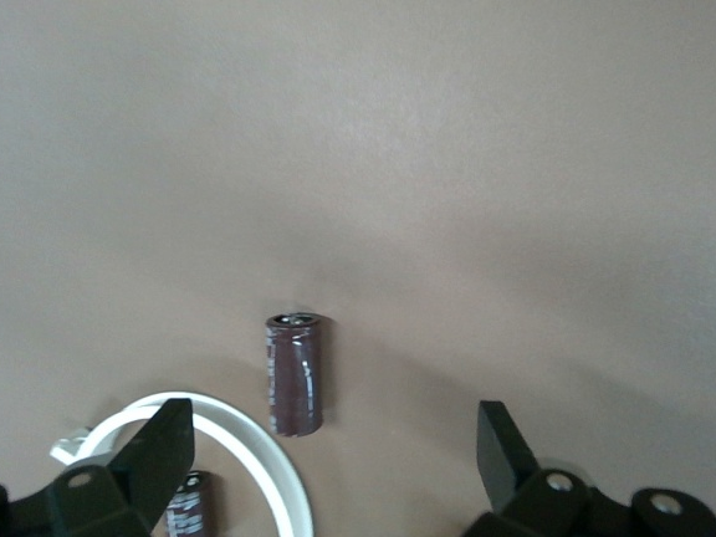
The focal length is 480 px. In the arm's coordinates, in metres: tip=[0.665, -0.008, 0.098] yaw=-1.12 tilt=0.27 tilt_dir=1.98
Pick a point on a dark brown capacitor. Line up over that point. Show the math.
Dark brown capacitor: pixel (295, 374)
Going straight down, the gripper lands at: (397, 343)
Error right in the picture ≈ -0.050 m
Error up in the picture ≈ -0.014 m
Picture right, in the arm's axes = (cos(yaw), sin(yaw)) = (cos(-1.12), sin(-1.12)) = (0.436, -0.900)
Picture up, in the arm's axes = (-sin(yaw), cos(yaw)) = (0.900, 0.436)
Move = error right × picture right + error up × picture up = -0.050 × (0.436, -0.900) + (-0.014) × (0.900, 0.436) = (-0.034, 0.039) m
Goal = tip + move = (0.665, -0.008) + (-0.034, 0.039) = (0.631, 0.031) m
Distance to move = √((-0.034)² + 0.039²) = 0.052 m
Lined up already (within 0.02 m)? 0.052 ≥ 0.02, so no
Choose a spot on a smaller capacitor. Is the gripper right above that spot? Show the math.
Smaller capacitor: pixel (185, 506)
Going straight down, the gripper lands at: (397, 343)
Error right in the picture ≈ -0.126 m
Error up in the picture ≈ -0.101 m
Picture right, in the arm's axes = (cos(yaw), sin(yaw)) = (cos(-1.12), sin(-1.12)) = (0.436, -0.900)
Picture up, in the arm's axes = (-sin(yaw), cos(yaw)) = (0.900, 0.436)
Move = error right × picture right + error up × picture up = -0.126 × (0.436, -0.900) + (-0.101) × (0.900, 0.436) = (-0.146, 0.069) m
Goal = tip + move = (0.665, -0.008) + (-0.146, 0.069) = (0.519, 0.061) m
Distance to move = √((-0.146)² + 0.069²) = 0.161 m
Lined up (within 0.02 m)? 0.161 ≥ 0.02, so no
